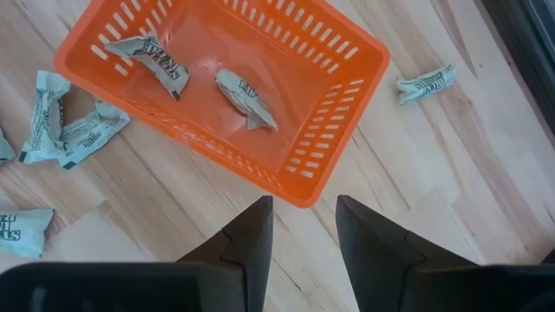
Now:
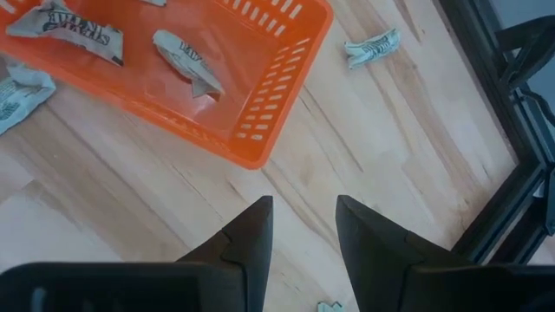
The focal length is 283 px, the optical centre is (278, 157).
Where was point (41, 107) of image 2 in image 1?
[116, 136]
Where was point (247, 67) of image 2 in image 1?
[299, 102]
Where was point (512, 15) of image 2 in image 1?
out of view
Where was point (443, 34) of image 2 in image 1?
[503, 68]
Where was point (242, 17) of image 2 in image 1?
[297, 55]
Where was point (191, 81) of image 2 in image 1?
[246, 116]
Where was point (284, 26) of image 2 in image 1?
[338, 65]
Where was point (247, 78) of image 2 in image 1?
[299, 113]
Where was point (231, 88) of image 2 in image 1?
[283, 122]
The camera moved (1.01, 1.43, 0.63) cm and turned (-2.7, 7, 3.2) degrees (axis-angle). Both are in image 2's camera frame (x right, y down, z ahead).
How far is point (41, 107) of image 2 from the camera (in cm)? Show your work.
Match in image 1: (116, 136)
Lens distortion: small
Without the rotation = (116, 136) rotated by (2.7, -7, -3.2) degrees = (64, 131)
Disparity in y = 131 - 107 = 24 px
Pixels from centre = 131 - 157 = -26 px
Depth = (focal length · move down - pixels from centre · move ahead) / disparity = (283 · 1.43 - (-26) · 0.63) / 24 = (404.69 - (-16.38)) / 24 = 421.07 / 24 = 17.5 cm
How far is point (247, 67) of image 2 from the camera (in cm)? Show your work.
Match in image 1: (299, 102)
Lens distortion: small
Without the rotation = (299, 102) rotated by (2.7, -7, -3.2) degrees = (261, 88)
Disparity in y = 88 - 67 = 21 px
Pixels from centre = 88 - 157 = -69 px
Depth = (focal length · move down - pixels from centre · move ahead) / disparity = (283 · 1.43 - (-69) · 0.63) / 21 = (404.69 - (-43.47)) / 21 = 448.16 / 21 = 21.3 cm
